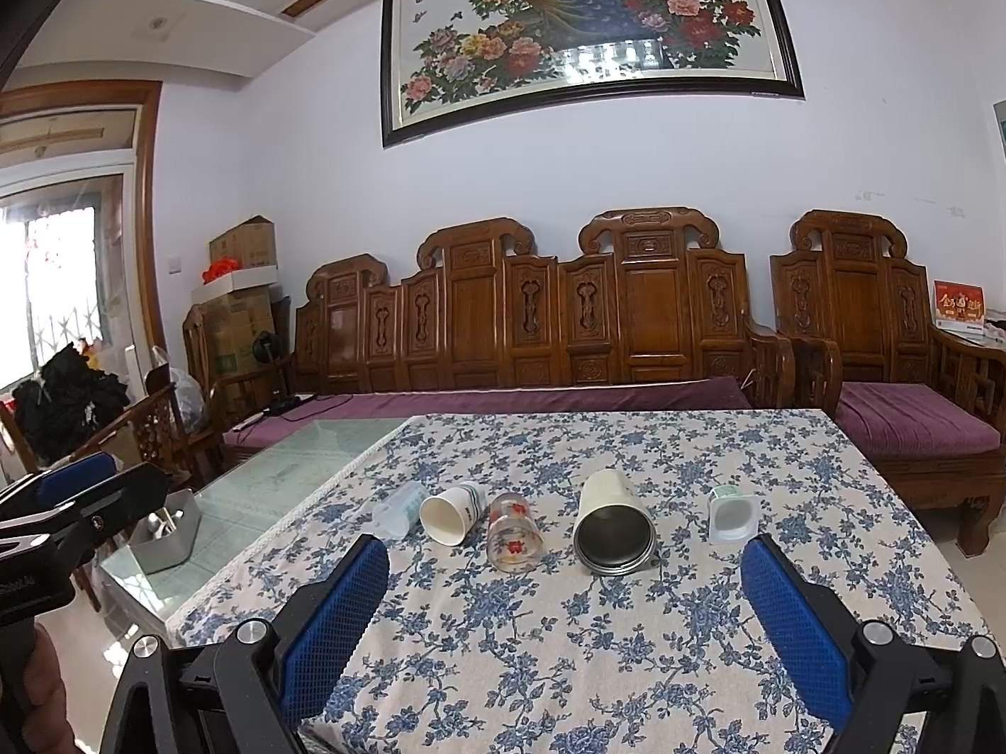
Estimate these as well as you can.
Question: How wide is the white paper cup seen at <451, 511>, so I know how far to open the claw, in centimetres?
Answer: 6.3 cm

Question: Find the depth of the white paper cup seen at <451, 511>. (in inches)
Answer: 21.1 in

